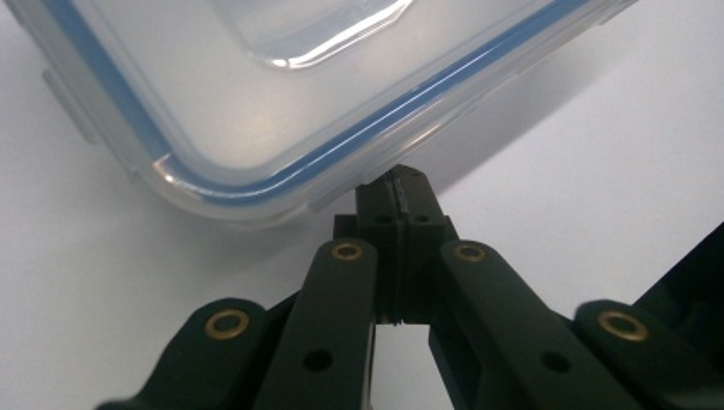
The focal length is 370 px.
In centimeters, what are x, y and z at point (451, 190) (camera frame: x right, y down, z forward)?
(3.6, -0.6, 15.1)

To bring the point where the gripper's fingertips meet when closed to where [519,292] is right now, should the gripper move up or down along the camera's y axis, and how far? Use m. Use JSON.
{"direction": "down", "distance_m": 0.020}

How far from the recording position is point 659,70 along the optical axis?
19.0cm

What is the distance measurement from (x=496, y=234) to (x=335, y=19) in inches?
4.26

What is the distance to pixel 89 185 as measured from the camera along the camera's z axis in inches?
4.80

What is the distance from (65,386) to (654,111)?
267 mm

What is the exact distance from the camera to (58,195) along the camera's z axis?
0.391ft

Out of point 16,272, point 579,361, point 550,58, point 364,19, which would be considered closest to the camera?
point 579,361

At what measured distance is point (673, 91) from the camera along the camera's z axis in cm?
19.0

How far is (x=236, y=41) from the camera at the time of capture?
13.0 centimetres

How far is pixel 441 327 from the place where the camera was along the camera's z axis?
8.0cm

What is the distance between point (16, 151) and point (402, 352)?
0.146 m

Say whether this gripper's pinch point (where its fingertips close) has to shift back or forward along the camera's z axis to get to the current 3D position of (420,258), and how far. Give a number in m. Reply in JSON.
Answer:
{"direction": "back", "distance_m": 0.021}

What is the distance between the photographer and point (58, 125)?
123 millimetres

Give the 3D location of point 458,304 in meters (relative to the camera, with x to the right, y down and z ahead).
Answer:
(0.018, 0.018, 0.069)

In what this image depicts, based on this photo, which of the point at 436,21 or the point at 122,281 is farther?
the point at 436,21

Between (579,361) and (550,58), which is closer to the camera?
(579,361)

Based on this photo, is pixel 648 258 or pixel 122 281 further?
pixel 648 258

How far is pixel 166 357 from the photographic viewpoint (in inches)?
2.14

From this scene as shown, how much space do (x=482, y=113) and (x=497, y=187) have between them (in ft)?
0.108

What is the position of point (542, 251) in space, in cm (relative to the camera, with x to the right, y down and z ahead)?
(7.6, 2.0, 15.5)

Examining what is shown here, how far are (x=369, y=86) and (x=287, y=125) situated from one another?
0.038 m

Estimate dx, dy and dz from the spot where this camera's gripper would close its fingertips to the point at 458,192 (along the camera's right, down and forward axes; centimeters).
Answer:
(3.5, -0.1, 4.4)

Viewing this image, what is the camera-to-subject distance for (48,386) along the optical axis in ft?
0.357

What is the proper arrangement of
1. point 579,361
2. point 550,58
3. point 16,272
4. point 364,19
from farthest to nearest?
point 550,58 > point 364,19 > point 16,272 > point 579,361

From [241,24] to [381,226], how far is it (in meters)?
0.096

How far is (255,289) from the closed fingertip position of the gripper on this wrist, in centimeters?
5.7
